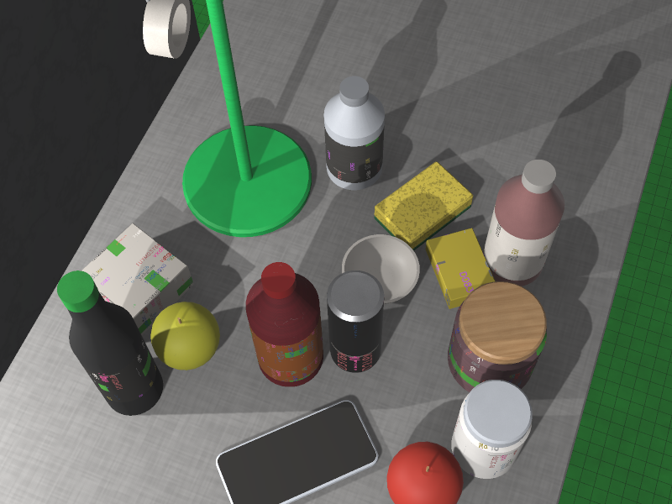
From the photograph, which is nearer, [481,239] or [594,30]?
[481,239]

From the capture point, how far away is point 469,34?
1188 mm

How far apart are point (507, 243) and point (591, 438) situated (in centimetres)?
80.0

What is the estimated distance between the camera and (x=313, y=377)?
97.1 centimetres

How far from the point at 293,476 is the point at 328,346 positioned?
144 mm

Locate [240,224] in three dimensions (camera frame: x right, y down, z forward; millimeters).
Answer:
(-105, -30, 1044)

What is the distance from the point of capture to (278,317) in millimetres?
846

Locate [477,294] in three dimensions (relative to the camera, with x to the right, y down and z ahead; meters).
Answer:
(0.135, 0.040, 0.899)

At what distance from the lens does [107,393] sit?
0.904 meters

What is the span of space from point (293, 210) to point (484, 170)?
0.743ft

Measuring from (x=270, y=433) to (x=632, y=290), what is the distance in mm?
1034

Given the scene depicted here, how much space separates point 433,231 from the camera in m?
1.038

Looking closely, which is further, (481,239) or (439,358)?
(481,239)

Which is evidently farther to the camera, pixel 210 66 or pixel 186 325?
pixel 210 66

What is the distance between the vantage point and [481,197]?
42.19 inches

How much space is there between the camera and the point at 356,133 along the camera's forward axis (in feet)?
3.245

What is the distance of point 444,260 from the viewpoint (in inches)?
39.70
